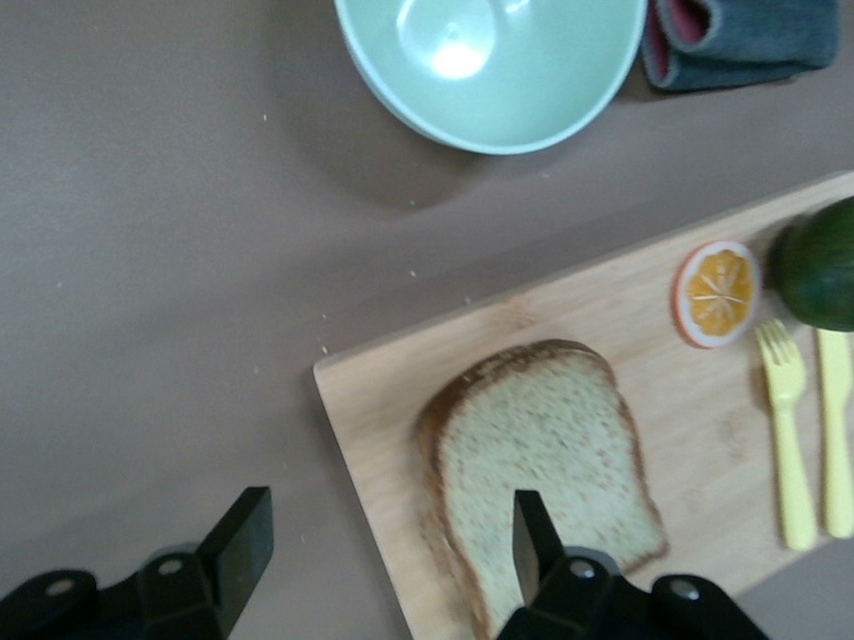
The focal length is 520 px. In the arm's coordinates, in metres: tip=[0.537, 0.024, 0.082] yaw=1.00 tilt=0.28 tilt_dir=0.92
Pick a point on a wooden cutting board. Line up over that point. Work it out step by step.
Wooden cutting board: pixel (400, 387)
Where the gripper would land: (358, 428)
Gap right in the image ≈ 0.021 m
Gap up in the image ≈ 0.018 m
Image right, in the arm's axes = (cos(yaw), sin(yaw)) = (cos(1.00), sin(1.00)) = (0.540, 0.841)
Image up, in the arm's axes = (-sin(yaw), cos(yaw)) = (-0.841, 0.540)
Move = gap right · image right + gap up · image up = 0.021 · (0.540, 0.841) + 0.018 · (-0.841, 0.540) = (-0.004, 0.027) m
Goal = tip + move = (0.537, 0.024) + (-0.004, 0.027) = (0.533, 0.051) m
Length of the move = √((-0.004)² + 0.027²) = 0.027 m
Lined up to begin with (within 0.02 m)? 0.027 ≥ 0.02, so no
